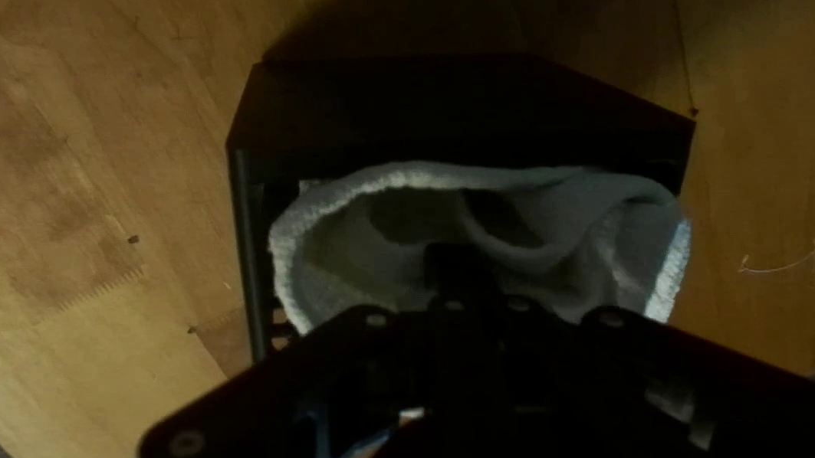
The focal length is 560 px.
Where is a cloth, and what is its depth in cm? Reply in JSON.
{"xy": [580, 230], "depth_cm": 15.2}
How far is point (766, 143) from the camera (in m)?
0.317
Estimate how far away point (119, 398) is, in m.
0.345
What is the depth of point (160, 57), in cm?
26.8
